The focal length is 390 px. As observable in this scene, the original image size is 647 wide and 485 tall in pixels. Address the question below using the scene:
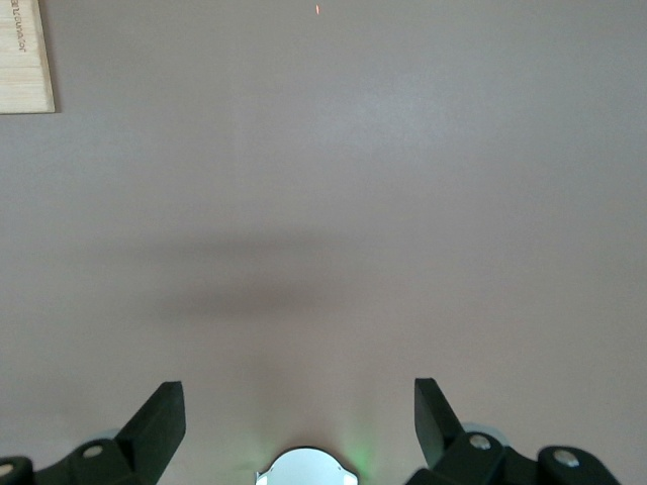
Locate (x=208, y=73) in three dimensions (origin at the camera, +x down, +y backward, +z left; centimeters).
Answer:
(-26.3, -59.8, 18.0)

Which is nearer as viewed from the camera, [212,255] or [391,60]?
[391,60]

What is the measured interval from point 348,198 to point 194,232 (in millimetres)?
260

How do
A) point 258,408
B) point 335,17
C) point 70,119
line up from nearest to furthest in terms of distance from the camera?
point 335,17, point 70,119, point 258,408

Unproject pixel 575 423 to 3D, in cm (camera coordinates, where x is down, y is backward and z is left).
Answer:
(32.4, -69.7, -44.9)

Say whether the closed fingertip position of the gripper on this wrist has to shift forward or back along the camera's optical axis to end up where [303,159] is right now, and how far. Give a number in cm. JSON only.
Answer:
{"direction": "forward", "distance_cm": 45.6}

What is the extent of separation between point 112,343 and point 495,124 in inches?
29.20

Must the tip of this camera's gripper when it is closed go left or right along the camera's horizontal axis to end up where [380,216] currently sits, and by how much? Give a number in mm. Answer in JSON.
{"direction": "right", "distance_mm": 99}

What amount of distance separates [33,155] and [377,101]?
1.836 feet

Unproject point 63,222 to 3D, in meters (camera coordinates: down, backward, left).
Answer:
(-0.036, -0.650, 0.441)

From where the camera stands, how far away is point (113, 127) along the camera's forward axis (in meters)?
0.618

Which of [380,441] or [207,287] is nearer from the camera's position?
[207,287]

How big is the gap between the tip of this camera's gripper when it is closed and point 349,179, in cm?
49.1

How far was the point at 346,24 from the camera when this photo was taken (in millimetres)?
580

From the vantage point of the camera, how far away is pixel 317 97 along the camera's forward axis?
601mm

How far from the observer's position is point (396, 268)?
0.651 meters

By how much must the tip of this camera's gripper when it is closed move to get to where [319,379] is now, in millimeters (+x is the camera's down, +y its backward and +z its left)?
(181, -530, 0)

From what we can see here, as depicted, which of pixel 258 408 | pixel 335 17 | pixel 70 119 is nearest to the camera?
pixel 335 17

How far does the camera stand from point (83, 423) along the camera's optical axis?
72.4 cm

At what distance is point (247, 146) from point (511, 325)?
53.2 cm

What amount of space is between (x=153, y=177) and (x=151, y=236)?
0.325ft

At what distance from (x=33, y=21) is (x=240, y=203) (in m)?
0.402

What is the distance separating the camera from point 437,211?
0.631m

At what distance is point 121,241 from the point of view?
0.654 m

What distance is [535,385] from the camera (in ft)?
2.246

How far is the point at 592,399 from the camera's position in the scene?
0.687 metres
